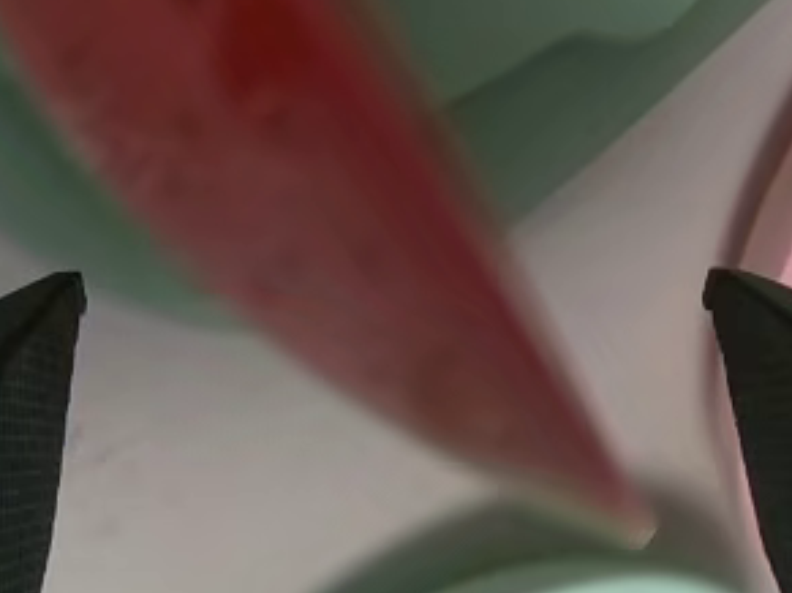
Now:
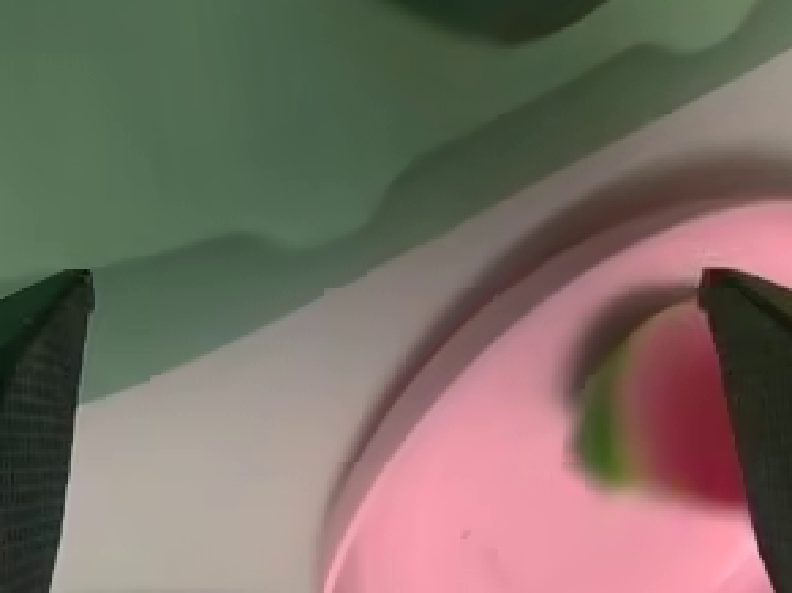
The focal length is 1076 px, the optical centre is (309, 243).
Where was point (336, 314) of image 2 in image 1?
[691, 108]
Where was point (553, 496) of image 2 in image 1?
out of view
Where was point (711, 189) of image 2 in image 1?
out of view
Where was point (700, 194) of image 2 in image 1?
out of view
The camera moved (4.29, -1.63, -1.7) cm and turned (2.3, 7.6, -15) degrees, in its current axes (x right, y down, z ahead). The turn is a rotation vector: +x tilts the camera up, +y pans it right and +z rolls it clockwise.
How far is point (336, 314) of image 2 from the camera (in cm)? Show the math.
Match in image 1: (691, 108)
Lens distortion: small
Without the rotation = (691, 108) rotated by (-2.3, -7.6, 15) degrees = (553, 237)
Disparity in x = 553 - 336 = 217 px
Pixels from centre = 553 - 309 = 244 px
Depth = (focal length × move right - pixels from centre × move ahead) / disparity = (1076 × 4.29 - 244 × (-1.7)) / 217 = (4616.04 - (-414.8)) / 217 = 5030.84 / 217 = 23.2 cm
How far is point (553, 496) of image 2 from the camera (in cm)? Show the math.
Match in image 1: out of view, so can't triangulate
Estimated depth ≈ 27.8 cm
